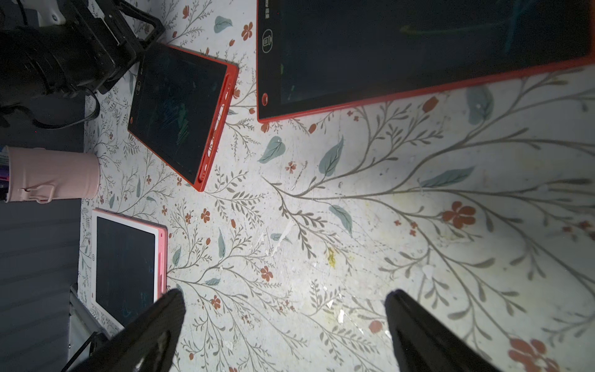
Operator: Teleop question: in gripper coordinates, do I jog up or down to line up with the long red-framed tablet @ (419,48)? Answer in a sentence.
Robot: It's up.
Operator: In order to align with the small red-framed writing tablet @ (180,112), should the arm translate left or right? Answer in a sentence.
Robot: Pretty sure it's left.
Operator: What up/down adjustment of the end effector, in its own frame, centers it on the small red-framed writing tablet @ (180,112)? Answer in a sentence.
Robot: Go 42 mm up.
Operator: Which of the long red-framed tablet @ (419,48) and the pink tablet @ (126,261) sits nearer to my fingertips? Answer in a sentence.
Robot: That would be the long red-framed tablet.
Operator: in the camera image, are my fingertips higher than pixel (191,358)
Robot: Yes.
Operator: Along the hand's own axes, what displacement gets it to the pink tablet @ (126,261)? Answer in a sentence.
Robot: Move the gripper 278 mm left, 182 mm down and 196 mm forward.
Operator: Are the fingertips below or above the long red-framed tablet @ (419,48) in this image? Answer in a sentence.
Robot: The fingertips appear below the long red-framed tablet @ (419,48) in the image.
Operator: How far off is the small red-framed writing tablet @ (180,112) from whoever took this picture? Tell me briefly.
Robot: Maybe 278 mm.
